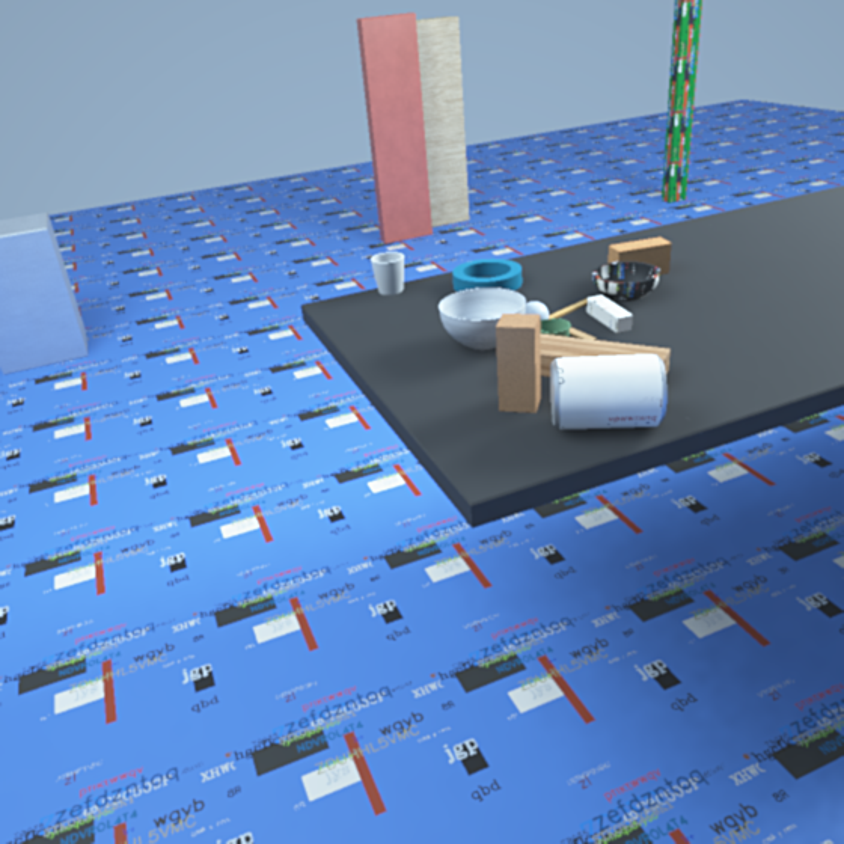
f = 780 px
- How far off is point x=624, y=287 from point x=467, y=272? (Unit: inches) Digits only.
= 10
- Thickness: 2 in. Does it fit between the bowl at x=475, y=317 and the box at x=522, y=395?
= Yep.
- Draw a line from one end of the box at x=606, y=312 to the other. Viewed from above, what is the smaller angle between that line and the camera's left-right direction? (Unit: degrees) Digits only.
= 73
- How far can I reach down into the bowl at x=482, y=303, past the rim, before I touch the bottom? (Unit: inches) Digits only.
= 2
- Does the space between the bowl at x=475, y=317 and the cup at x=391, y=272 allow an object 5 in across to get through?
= Yep.
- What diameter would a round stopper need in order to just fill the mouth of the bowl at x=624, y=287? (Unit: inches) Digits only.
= 3
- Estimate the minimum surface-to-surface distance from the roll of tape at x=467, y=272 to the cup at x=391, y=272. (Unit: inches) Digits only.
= 3
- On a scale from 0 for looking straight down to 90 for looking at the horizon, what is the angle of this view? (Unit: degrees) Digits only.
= 61
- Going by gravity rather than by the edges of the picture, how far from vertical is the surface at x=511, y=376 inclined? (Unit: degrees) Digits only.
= 0
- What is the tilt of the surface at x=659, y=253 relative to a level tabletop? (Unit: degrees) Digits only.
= 89
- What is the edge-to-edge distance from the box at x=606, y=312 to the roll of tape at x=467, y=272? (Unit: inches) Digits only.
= 6
